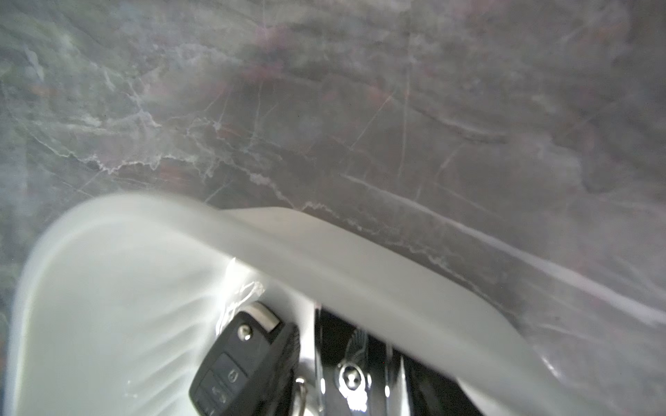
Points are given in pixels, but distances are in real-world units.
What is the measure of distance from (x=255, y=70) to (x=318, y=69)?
32 millimetres

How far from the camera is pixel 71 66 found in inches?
5.51

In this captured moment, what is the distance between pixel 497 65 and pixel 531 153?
3.3 centimetres

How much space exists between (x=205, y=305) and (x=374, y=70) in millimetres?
133

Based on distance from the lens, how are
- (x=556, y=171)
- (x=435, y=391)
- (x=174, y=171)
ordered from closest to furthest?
(x=435, y=391) → (x=556, y=171) → (x=174, y=171)

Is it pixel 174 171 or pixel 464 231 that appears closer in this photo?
pixel 464 231

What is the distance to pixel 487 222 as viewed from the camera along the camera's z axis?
93 millimetres

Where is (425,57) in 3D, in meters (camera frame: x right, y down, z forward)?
(0.033, -0.054, 0.093)

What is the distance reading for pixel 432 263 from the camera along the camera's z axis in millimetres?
99

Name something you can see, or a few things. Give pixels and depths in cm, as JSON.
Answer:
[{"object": "winged emblem", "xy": [355, 371], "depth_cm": 8.6}]

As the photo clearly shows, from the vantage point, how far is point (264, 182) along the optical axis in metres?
0.115

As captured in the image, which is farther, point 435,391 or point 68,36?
point 68,36

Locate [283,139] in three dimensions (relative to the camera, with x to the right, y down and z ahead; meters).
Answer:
(-0.027, -0.028, 0.110)

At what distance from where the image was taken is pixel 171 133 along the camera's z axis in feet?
0.414

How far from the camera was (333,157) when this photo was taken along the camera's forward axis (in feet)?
0.346

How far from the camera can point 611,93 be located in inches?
3.14

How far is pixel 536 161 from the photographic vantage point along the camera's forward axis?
0.285 feet

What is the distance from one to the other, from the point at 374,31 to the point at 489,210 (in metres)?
0.082
